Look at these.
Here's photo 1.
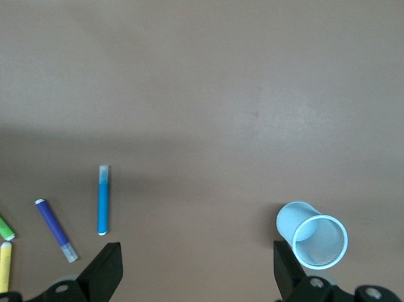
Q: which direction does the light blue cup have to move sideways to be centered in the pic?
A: left
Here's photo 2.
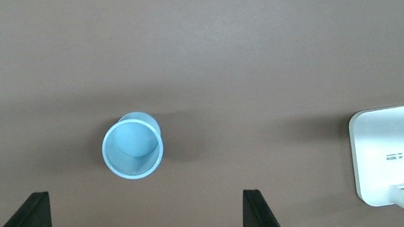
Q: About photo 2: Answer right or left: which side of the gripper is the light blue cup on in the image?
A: left
